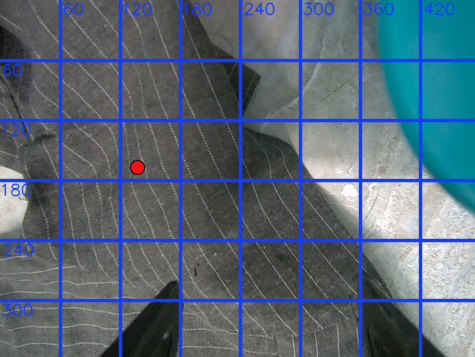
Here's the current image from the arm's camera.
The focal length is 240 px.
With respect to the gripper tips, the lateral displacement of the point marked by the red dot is 6.8 centimetres to the left.
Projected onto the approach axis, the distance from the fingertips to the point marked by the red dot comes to 5.3 centimetres.
